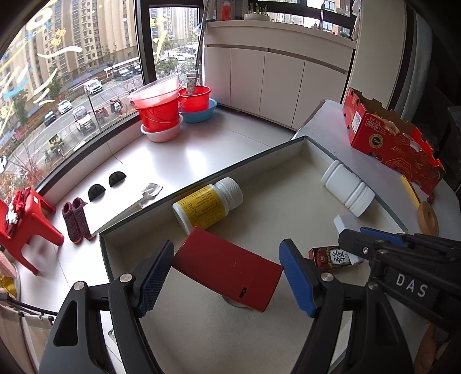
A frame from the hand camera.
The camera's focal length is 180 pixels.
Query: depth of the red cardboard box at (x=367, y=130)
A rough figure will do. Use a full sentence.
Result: The depth of the red cardboard box at (x=367, y=130) is 25 cm.
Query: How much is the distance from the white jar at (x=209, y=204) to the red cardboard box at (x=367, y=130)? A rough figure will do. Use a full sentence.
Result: The Euclidean distance from the white jar at (x=209, y=204) to the red cardboard box at (x=367, y=130) measures 34 cm.
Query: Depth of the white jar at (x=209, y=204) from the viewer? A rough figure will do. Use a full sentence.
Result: In this image, the depth of the white jar at (x=209, y=204) is roughly 15 cm.
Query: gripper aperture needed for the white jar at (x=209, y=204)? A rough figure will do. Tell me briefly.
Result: The white jar at (x=209, y=204) measures 3 cm across.
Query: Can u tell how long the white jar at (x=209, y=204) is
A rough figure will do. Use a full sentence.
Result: The true length of the white jar at (x=209, y=204), not its pixel size, is 6 cm.
